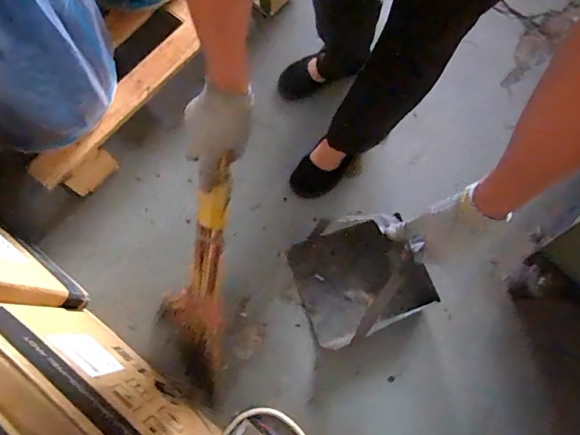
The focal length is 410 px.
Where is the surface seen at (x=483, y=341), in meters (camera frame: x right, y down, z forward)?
(0.452, 0.290, 0.979)

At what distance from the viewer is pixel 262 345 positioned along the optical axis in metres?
0.92

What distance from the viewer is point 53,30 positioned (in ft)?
2.07

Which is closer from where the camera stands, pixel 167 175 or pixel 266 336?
pixel 266 336

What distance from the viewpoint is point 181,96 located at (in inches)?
41.03

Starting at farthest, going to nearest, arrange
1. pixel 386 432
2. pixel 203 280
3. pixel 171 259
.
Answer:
pixel 171 259 → pixel 386 432 → pixel 203 280

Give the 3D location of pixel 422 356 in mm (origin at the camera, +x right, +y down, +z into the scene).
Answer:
(297, 315, 936)

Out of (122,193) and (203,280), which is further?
(122,193)

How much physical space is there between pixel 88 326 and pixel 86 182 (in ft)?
1.09

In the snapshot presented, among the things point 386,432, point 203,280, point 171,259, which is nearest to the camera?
point 203,280

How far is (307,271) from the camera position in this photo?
0.98 meters

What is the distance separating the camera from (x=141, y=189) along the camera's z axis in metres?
1.02

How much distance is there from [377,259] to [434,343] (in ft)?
0.74

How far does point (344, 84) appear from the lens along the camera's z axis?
1.04 meters

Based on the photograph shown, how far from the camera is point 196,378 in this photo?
34.13 inches

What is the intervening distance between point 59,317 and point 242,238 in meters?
0.43

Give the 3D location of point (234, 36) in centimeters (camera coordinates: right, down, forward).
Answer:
(-14.5, -46.9, 105.1)

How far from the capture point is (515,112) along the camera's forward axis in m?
1.13

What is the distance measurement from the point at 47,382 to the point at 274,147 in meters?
0.72

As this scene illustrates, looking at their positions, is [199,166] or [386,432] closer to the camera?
[386,432]

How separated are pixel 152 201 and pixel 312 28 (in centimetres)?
60.9

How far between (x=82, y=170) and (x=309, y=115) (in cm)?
56.7

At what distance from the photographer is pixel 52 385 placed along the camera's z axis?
0.54 metres
